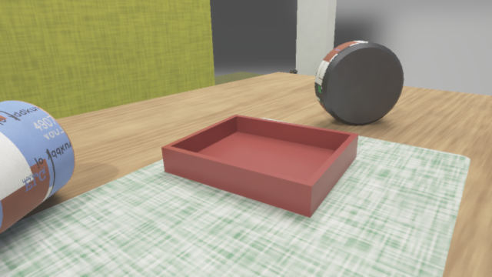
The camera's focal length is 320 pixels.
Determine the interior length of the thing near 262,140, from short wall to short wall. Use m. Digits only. 0.11
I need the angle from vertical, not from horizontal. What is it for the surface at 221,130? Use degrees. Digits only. 0
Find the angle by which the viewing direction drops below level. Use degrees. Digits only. 21
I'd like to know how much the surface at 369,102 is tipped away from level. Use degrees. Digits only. 90
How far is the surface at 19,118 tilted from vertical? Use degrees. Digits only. 56
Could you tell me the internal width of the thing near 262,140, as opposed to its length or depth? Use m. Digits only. 0.09
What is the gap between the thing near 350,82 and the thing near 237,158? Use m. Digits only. 0.06
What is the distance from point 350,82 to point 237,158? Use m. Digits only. 0.15
